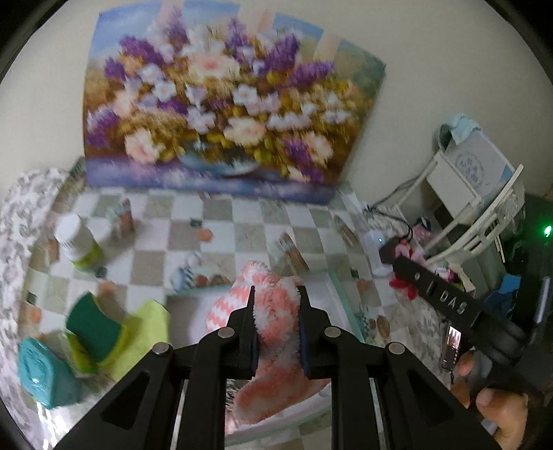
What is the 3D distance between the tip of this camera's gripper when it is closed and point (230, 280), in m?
0.226

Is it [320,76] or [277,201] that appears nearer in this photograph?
[320,76]

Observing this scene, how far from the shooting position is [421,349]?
376mm

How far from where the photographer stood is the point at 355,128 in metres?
0.399

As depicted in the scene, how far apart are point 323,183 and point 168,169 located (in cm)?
34.8

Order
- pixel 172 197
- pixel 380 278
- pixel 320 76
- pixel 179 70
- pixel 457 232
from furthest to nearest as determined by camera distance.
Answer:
pixel 457 232 > pixel 380 278 > pixel 172 197 > pixel 320 76 > pixel 179 70

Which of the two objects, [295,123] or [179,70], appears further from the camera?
[295,123]

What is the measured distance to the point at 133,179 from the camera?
14.22 inches

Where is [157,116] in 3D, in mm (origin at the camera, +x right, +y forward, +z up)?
(-215, 295, 221)

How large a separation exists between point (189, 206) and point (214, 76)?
10.03 inches

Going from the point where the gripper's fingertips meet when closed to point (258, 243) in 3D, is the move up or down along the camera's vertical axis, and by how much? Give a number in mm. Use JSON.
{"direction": "up", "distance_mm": 25}

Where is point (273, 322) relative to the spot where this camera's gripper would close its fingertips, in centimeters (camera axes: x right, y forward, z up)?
(-0.1, -4.0, -0.3)

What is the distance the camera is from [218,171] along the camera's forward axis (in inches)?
16.00

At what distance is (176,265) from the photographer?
323 mm

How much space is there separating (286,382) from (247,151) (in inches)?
15.51

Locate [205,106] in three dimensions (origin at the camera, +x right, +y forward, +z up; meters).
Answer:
(-0.126, 0.311, 0.234)

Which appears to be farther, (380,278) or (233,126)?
(380,278)

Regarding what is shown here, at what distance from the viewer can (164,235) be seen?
344mm

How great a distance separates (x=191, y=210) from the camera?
15.44 inches

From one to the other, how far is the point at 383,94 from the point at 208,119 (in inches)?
16.17

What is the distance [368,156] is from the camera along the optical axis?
54.1 centimetres

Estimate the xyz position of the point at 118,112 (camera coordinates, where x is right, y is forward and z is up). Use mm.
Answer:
(-291, 260, 233)

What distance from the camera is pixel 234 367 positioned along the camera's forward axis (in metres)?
0.062

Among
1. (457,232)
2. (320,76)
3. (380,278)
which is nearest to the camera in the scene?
(320,76)

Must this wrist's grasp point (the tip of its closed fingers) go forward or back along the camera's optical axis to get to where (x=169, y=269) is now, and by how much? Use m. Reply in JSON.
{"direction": "forward", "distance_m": 0.184}

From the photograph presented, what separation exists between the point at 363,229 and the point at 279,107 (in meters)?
0.371

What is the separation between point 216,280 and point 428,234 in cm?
80.4
